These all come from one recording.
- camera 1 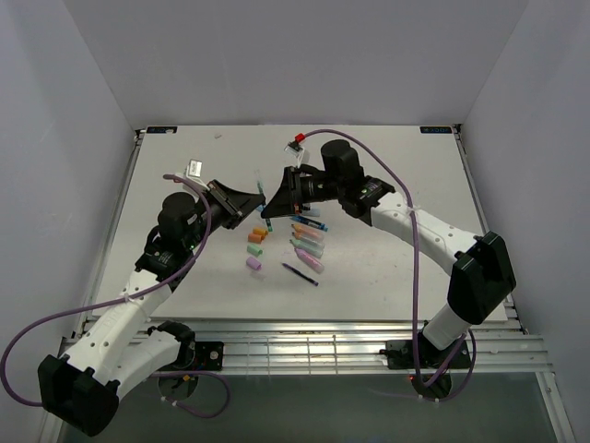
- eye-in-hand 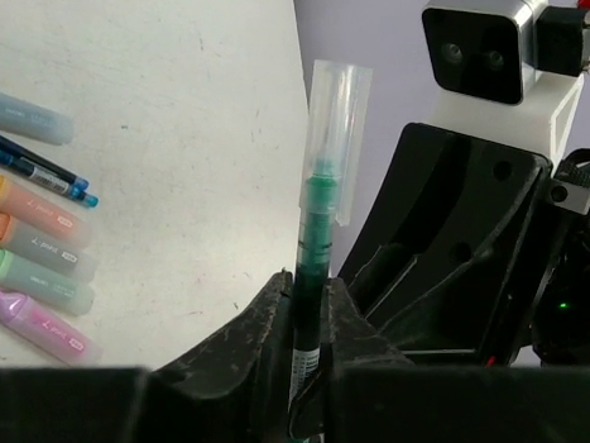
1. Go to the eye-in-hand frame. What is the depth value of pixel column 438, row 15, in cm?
18.4
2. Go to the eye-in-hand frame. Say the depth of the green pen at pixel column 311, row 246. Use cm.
13.4
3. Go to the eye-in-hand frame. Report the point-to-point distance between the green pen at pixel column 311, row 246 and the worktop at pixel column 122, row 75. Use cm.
41.8
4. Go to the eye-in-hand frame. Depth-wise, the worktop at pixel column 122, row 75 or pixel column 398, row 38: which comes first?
worktop at pixel column 122, row 75
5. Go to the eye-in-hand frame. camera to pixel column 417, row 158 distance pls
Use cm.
19.2
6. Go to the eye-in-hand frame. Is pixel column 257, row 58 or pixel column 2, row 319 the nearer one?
pixel column 2, row 319
